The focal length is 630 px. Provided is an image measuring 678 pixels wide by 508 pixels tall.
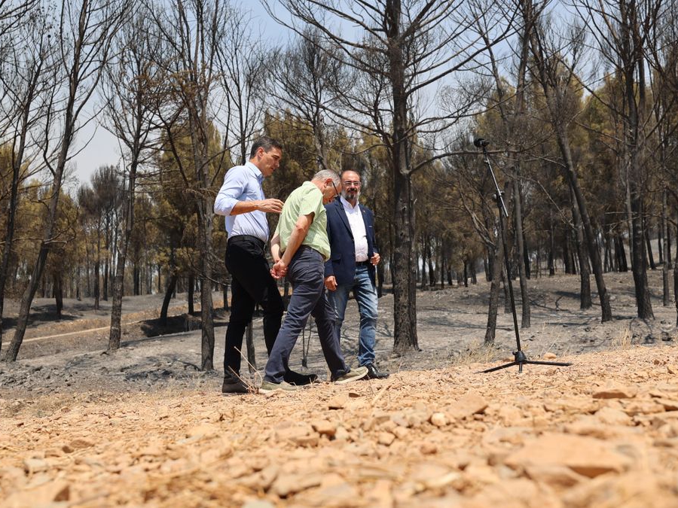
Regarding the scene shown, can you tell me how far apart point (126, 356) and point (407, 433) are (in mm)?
11019

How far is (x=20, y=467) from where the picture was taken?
240 centimetres

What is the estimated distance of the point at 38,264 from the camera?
13.0 m

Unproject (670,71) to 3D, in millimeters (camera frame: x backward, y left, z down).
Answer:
(-9350, -5025, -2772)

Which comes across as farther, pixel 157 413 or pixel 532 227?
pixel 532 227

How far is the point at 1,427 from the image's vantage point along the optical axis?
388 cm

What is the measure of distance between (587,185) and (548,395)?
28.9 metres

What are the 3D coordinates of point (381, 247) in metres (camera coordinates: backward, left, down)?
(-31.51, -2.15, -0.34)

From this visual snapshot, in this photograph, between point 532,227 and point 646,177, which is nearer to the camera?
point 646,177

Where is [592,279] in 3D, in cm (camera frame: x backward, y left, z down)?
(-2663, -1090, 110)

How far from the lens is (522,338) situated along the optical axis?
1160 centimetres

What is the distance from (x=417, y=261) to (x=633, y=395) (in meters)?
32.5

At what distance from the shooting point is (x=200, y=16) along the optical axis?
10.6m

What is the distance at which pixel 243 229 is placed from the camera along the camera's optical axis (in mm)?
4565

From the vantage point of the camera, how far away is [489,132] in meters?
13.6

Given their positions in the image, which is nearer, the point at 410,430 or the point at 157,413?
the point at 410,430

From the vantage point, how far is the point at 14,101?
13.5 metres

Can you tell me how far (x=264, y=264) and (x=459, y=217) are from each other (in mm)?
24280

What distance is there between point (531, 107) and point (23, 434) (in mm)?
13461

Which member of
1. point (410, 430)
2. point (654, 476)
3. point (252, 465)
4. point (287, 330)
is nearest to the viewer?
point (654, 476)

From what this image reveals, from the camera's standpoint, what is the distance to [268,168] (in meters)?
4.89

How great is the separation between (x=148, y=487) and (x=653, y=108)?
1220 centimetres

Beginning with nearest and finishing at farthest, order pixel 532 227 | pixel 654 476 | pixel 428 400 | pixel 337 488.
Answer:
pixel 654 476 → pixel 337 488 → pixel 428 400 → pixel 532 227
